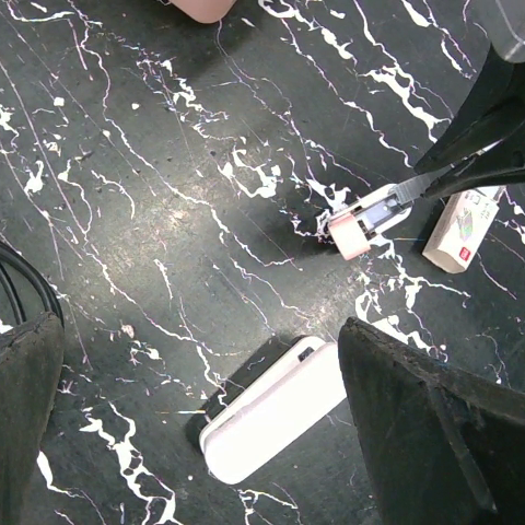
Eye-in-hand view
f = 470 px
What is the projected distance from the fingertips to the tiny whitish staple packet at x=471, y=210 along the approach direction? 158 millimetres
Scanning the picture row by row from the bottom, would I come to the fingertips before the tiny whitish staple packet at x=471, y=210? Yes
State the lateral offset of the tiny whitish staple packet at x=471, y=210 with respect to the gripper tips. Right by 187 millimetres
